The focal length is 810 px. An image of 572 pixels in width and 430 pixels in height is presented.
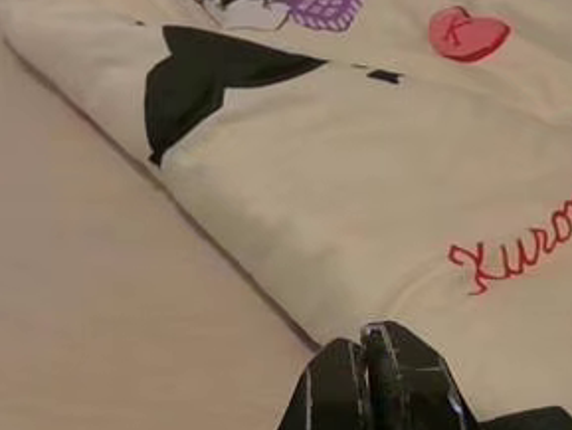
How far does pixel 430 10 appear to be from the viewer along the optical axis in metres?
0.79

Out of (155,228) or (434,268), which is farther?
(155,228)

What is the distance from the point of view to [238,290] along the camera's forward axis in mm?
598

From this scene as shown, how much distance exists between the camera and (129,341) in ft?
1.83

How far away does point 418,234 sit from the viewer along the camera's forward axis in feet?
1.73

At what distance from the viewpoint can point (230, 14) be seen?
0.80 m

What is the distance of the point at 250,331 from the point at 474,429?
19.60 inches

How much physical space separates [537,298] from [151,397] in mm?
253

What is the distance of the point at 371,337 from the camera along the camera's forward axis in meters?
0.10

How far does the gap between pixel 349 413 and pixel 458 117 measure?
532 mm

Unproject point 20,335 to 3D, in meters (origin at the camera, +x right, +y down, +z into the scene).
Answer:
(-0.181, 0.083, 0.556)

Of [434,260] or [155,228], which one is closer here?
[434,260]

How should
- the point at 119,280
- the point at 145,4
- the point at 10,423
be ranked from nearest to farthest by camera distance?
the point at 10,423, the point at 119,280, the point at 145,4

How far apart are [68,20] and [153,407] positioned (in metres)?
0.37

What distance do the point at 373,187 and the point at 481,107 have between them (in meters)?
0.12

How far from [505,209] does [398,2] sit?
0.33 meters

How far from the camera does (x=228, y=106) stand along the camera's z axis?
1.971 ft

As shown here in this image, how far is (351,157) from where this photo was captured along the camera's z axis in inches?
22.31

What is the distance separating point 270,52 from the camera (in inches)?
24.62

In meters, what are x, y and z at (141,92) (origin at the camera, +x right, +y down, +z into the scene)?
(-0.111, -0.093, 0.641)

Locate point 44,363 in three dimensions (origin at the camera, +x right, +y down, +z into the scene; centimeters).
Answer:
(-16.1, 9.9, 54.1)

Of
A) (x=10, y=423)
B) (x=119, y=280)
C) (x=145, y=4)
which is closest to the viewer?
(x=10, y=423)
